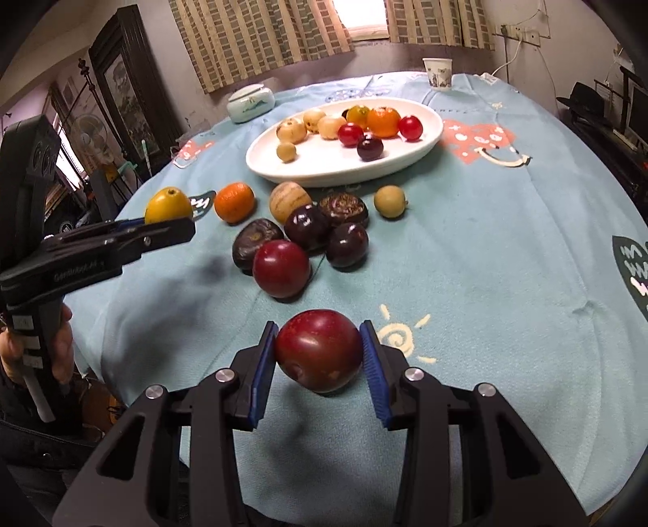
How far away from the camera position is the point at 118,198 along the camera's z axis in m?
2.208

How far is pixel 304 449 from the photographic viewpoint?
0.340 feet

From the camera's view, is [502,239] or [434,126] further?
[434,126]

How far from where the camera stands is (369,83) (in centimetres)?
53.7

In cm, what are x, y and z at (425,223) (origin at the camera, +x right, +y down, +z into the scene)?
(8.4, -3.3, 18.5)

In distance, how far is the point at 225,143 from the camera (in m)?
0.479

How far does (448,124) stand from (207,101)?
1570mm

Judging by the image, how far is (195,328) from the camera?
0.174 meters

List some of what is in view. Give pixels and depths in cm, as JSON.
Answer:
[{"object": "yellow fruit", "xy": [168, 205], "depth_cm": 14.6}, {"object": "dark red plum", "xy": [319, 356], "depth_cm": 9.9}]

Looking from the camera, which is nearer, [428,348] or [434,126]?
[428,348]

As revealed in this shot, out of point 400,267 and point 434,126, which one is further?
point 434,126

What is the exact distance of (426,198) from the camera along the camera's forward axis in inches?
8.04

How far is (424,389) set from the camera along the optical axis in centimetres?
6.6

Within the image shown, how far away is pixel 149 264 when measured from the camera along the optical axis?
25.4 cm

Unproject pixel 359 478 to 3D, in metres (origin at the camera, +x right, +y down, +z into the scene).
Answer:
(0.019, 0.103, 0.087)

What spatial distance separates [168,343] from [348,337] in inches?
6.08

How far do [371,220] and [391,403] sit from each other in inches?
6.28

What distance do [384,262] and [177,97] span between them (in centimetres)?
188.3
